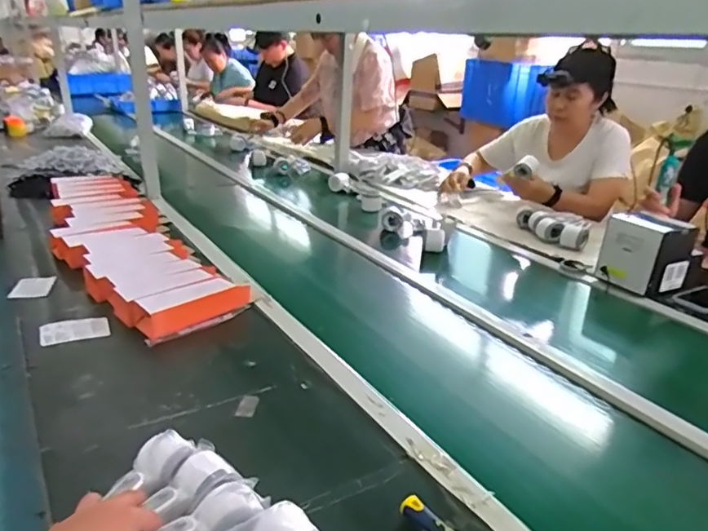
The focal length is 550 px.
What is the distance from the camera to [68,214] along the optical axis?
1.347 meters

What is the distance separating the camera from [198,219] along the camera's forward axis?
69.48 inches

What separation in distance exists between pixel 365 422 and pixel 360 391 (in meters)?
0.074

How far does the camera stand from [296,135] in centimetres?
238.8

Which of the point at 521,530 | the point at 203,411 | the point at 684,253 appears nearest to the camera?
the point at 521,530

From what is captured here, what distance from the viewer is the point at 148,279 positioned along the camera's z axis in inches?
40.30

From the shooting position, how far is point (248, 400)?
2.556 ft

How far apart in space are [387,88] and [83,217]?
4.687ft

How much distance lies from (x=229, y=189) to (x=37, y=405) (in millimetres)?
1394

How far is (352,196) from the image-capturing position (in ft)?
6.205

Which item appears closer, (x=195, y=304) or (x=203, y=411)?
(x=203, y=411)

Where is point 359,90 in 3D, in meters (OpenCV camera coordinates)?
(0.018, -0.730, 2.352)

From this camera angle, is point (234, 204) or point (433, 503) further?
point (234, 204)

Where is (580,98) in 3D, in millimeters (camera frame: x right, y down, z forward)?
(666, -492, 1683)

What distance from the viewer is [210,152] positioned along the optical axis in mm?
2811

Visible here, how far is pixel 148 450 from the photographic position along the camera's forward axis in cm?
58.9

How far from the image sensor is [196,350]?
0.922 meters

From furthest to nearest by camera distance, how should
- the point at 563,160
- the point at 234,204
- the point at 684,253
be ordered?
the point at 234,204 > the point at 563,160 > the point at 684,253

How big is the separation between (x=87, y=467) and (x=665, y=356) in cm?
141.8

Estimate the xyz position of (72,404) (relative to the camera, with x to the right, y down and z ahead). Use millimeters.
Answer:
(-399, 196, 750)

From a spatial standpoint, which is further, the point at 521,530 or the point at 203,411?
the point at 203,411

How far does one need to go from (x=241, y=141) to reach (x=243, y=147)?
0.099 feet

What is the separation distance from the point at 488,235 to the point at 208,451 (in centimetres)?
112.2
